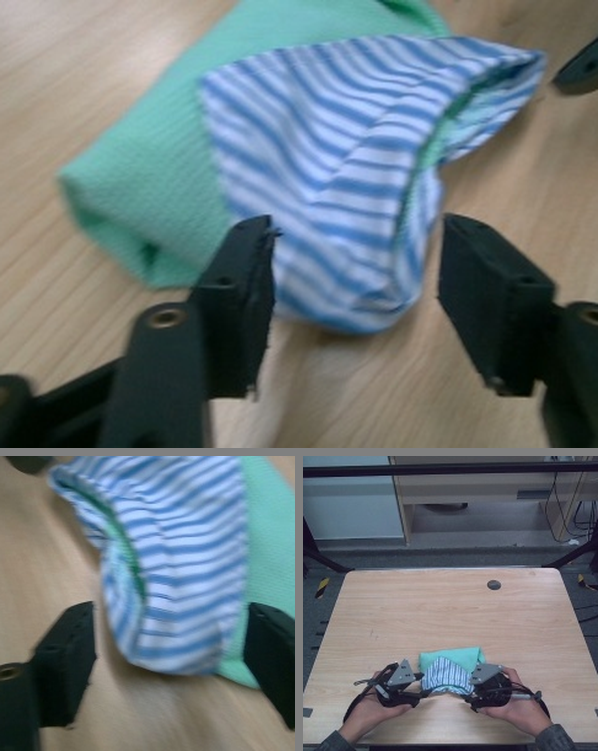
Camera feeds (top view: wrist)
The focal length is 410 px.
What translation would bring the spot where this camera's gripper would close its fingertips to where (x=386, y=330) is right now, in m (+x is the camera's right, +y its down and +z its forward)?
(0.014, 0.028, 0.018)

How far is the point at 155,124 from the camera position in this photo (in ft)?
0.426

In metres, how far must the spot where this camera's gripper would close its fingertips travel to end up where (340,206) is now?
0.014

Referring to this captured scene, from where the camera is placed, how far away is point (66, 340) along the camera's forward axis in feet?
0.455

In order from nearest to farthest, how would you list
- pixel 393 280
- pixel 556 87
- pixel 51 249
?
pixel 393 280, pixel 556 87, pixel 51 249

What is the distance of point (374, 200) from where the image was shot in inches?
4.84

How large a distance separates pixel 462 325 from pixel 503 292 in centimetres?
1.9

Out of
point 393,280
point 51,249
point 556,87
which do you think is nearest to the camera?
point 393,280

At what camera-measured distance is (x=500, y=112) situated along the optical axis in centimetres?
15.1

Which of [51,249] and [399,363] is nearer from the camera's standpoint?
[399,363]

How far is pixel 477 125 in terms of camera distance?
14.9 cm

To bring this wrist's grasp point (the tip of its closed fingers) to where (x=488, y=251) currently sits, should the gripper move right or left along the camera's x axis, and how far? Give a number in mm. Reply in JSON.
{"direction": "right", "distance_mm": 23}

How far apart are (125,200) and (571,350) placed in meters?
0.121

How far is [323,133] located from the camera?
14.5 cm

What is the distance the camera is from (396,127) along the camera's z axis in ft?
0.441

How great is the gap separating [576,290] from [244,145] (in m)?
0.122

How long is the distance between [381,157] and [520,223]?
2.50 inches

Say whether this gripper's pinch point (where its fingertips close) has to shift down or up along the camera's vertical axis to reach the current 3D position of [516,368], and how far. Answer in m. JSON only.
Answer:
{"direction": "down", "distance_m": 0.019}

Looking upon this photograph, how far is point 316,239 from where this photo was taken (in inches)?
4.30

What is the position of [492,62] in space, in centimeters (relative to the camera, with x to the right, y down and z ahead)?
(7.5, -6.2, 15.3)

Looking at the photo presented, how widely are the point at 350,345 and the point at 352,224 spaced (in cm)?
4.2

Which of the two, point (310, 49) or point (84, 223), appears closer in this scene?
point (84, 223)

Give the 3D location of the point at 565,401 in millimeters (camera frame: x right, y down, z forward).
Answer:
(41, 28, 61)

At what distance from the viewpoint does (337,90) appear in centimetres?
16.1

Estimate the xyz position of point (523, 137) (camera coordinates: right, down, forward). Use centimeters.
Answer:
(9.6, -3.7, 16.7)

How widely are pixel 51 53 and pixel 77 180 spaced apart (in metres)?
0.137
